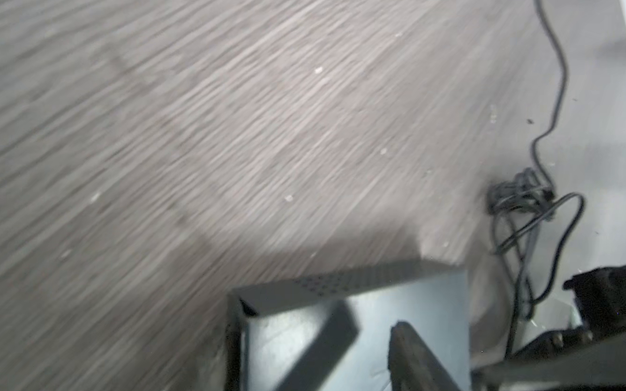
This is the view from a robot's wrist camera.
- camera depth of pixel (314, 271): 0.13m.
- pixel (612, 204) distance from viewpoint: 0.33m.
- pixel (370, 359)–pixel (612, 204) distance: 0.37m.
- nearest to cam (pixel (72, 344)|pixel (587, 120)): Pixel (72, 344).
- pixel (370, 359) depth from viewpoint: 0.11m.
